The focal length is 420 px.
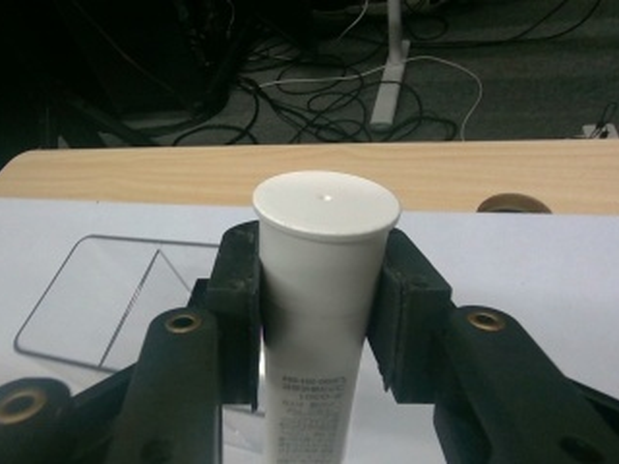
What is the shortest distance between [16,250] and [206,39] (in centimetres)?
139.5

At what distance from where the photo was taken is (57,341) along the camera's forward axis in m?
0.177

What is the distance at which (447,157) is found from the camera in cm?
36.2

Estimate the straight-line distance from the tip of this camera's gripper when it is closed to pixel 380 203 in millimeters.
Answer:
34

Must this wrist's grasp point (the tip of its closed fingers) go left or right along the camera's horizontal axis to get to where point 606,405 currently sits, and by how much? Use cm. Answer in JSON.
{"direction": "right", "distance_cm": 4.5}

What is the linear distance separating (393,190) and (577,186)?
12.9cm

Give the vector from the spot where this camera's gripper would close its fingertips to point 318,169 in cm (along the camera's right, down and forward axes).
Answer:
(0.8, -6.3, 26.8)

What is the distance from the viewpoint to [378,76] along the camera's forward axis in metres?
1.535

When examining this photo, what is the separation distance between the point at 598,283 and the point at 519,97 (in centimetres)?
128.0

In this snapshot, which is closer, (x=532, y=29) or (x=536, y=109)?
(x=536, y=109)

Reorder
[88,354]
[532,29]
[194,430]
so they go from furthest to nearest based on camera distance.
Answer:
1. [532,29]
2. [88,354]
3. [194,430]

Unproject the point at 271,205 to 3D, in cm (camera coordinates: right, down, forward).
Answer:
(-0.7, -0.5, 8.0)

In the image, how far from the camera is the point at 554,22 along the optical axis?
156.9 cm

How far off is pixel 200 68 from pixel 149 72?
0.574 ft

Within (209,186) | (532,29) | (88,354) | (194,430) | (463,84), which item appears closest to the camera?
(194,430)

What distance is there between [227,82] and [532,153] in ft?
4.748

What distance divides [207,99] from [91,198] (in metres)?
1.209

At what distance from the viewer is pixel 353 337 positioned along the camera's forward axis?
87 millimetres

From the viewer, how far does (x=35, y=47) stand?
3.992 feet

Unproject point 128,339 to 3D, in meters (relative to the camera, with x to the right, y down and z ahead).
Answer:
(-0.078, 0.046, 0.175)

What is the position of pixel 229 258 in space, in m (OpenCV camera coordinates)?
(-0.016, 0.005, 0.084)

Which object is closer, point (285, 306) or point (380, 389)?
point (285, 306)

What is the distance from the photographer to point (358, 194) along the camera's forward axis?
88mm

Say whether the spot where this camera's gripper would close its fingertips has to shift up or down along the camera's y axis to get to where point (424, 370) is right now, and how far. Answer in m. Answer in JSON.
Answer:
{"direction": "down", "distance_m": 0.019}

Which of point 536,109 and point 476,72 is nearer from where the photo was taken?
point 536,109

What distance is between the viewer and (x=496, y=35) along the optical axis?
1.584m

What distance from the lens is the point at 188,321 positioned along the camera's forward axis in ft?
0.227
